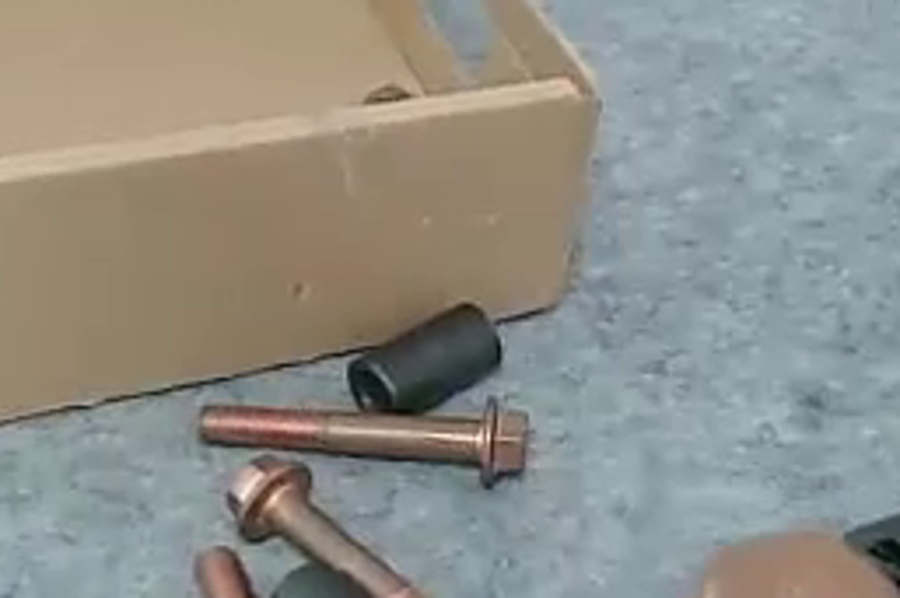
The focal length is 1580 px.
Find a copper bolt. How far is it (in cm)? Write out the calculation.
Position in the image: (492, 438)
Edge pixels: (204, 442), (527, 442)
Size in pixels = 527 - 204 = 323 px
Actual size ≈ 7.4 cm
Depth = focal length × actual size / size in pixels = 1580 × 7.4 / 323 = 36.2 cm
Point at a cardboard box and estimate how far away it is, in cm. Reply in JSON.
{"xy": [15, 50], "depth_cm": 45.7}
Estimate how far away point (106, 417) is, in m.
0.37
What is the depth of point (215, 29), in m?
0.48
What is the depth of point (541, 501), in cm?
36.5
